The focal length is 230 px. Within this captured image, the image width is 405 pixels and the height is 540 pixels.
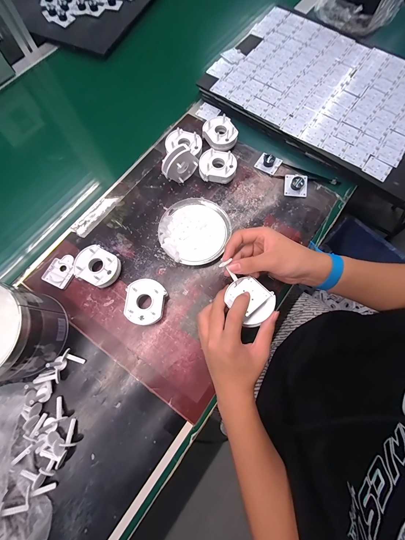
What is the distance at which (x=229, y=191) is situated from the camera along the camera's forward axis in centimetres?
44.7

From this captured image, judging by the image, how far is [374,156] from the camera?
439 mm

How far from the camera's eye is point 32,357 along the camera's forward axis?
0.326 m

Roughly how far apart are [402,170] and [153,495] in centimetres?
67.7

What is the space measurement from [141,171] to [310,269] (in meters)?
0.368

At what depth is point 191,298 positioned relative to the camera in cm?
38.7

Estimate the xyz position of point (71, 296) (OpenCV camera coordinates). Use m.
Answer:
(-0.222, 0.045, 0.388)

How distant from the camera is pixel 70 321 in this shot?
1.234 ft

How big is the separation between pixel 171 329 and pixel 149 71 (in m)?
0.930

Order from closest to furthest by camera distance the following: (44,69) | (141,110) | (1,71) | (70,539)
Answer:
(70,539)
(1,71)
(44,69)
(141,110)

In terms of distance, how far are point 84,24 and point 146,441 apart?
94.3 centimetres

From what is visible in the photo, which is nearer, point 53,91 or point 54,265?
point 54,265

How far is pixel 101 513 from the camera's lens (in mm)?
303

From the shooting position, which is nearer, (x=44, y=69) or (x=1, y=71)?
(x=1, y=71)

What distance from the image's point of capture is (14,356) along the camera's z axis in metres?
0.300

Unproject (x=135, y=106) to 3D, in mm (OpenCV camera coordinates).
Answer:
(-256, -624, 873)

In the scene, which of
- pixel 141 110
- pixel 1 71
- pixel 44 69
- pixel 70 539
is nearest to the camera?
pixel 70 539

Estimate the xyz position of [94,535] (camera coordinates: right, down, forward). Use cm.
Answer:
(-13.9, 34.2, 29.5)

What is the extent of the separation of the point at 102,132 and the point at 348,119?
0.809 m

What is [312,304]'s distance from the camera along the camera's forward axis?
56.0 centimetres

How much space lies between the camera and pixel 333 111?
471 mm

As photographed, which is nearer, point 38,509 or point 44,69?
point 38,509

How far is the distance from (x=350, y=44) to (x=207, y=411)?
0.837m
